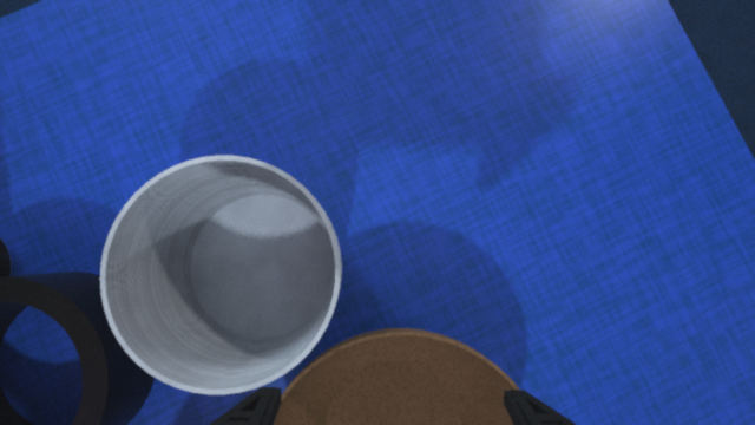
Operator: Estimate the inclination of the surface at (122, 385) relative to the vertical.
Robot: About 0 degrees.
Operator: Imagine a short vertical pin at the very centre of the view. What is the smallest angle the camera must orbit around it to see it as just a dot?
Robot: About 5 degrees.
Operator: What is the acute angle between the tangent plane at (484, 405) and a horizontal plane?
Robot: About 55 degrees.
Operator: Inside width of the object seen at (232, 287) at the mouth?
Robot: About 0.091 m.
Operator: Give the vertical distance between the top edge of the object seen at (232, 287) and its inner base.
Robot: About 0.072 m.
